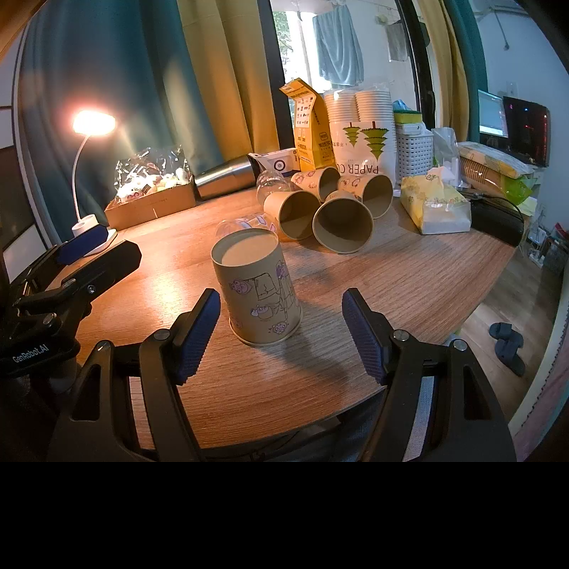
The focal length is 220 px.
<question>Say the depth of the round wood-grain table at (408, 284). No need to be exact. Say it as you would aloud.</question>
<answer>Twenty-one centimetres.</answer>
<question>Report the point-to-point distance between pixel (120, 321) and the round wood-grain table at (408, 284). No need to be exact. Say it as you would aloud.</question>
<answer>Thirty-five centimetres.</answer>
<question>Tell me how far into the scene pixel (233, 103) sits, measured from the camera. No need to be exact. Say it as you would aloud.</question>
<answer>Fifty centimetres.</answer>
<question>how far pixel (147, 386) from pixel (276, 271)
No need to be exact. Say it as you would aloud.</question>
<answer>Twelve centimetres.</answer>
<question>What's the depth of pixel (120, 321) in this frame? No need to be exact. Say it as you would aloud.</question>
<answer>Twenty-one centimetres.</answer>
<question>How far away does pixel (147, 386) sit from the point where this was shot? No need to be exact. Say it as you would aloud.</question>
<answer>Four centimetres.</answer>
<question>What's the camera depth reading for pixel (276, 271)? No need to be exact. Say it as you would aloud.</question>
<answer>Sixteen centimetres.</answer>
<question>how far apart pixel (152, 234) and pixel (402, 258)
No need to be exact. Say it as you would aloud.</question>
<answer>Forty-eight centimetres.</answer>
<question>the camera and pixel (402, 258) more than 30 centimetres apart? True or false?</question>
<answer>False.</answer>
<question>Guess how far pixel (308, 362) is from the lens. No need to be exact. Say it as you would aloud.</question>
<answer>Sixteen centimetres.</answer>
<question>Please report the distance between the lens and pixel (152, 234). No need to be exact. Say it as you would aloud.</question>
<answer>Forty-two centimetres.</answer>
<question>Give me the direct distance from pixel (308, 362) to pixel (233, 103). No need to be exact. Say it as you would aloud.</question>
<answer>Fifty-eight centimetres.</answer>
